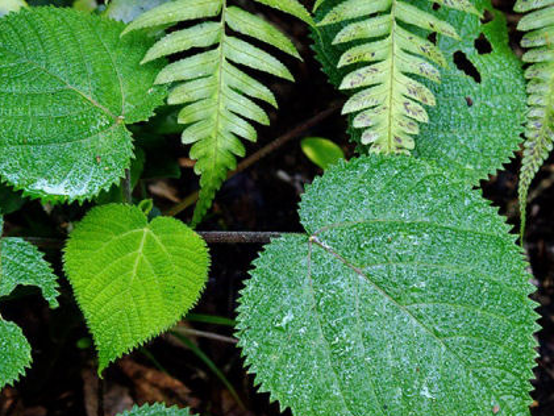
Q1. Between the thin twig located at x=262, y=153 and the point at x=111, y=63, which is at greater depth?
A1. The thin twig located at x=262, y=153 is further away.

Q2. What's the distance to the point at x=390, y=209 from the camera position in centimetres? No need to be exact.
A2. That's 45 cm.

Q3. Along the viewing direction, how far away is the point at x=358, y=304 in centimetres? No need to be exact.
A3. Its depth is about 44 cm.

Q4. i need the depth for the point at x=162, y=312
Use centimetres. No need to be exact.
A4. About 42 cm from the camera.

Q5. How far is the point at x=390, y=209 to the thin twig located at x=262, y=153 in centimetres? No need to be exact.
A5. ~13 cm

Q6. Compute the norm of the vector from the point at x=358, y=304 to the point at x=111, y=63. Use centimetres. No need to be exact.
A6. My estimate is 19 cm.

